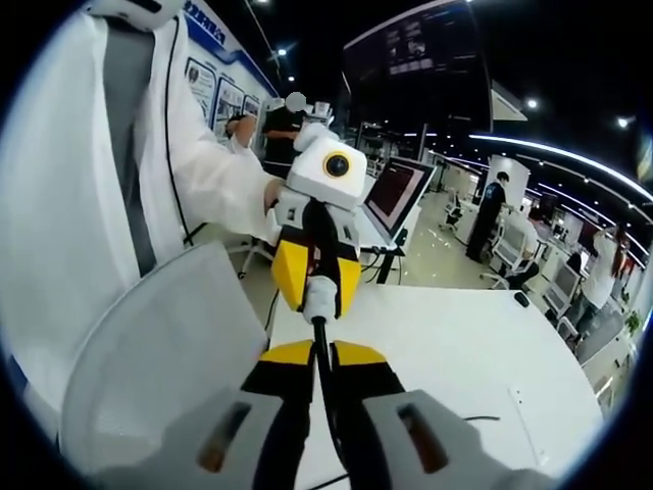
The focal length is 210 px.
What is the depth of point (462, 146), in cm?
437.7
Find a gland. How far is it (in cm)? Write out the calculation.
Position in the image: (318, 298)
Edges: (306, 299), (335, 301)
Apparent size = sqrt((335 - 306)^2 + (301 - 299)^2) = 29 px
True size ≈ 1.8 cm
Distance = focal length * true size / apparent size = 210 * 1.8 / 29 = 13.0 cm
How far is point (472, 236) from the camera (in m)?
3.049
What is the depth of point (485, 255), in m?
2.913
